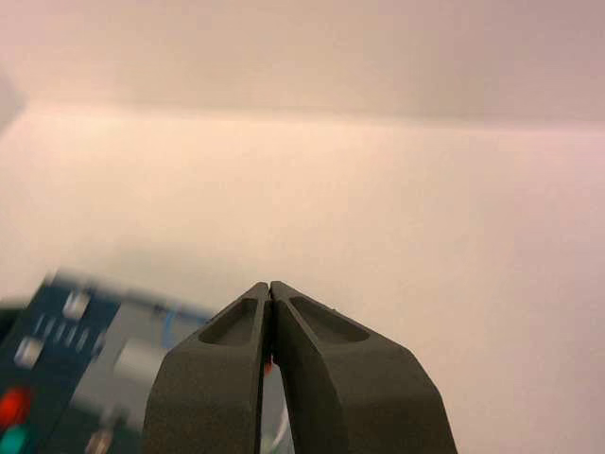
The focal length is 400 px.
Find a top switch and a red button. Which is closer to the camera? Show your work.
Top switch: at (77, 298), depth: about 41.9 cm
Red button: at (14, 404), depth: about 35.7 cm
Depths: 35.7 < 41.9
Answer: red button
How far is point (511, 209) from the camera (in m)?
0.459
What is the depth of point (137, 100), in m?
0.729
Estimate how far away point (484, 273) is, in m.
0.422
